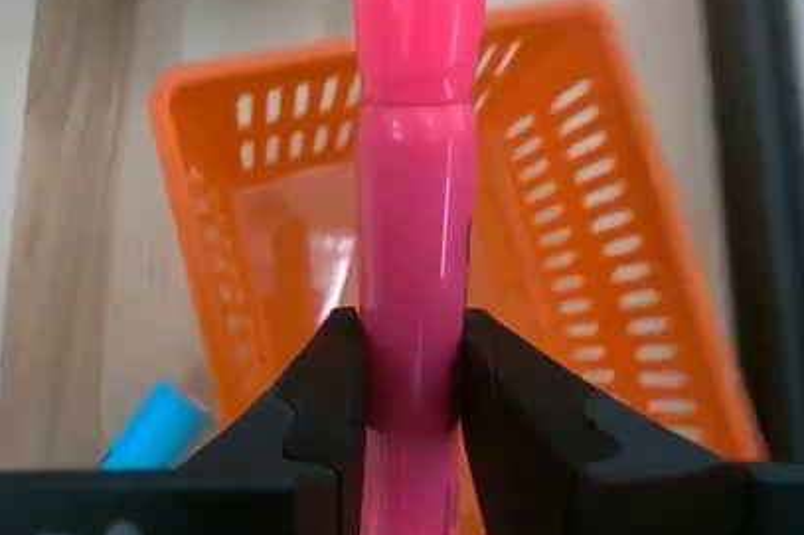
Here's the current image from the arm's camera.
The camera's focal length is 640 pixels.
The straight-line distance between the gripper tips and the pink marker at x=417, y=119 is 0.041 meters.
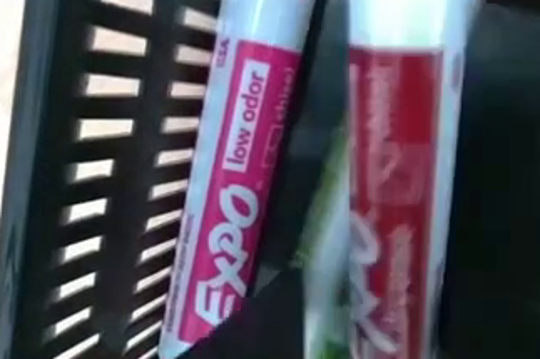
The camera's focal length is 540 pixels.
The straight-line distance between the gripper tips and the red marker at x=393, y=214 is 0.030 meters.
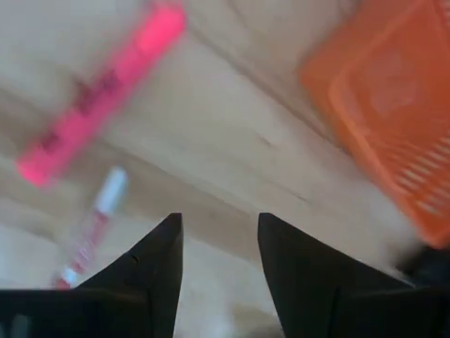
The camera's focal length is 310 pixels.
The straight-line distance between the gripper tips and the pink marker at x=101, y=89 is 0.094 meters.
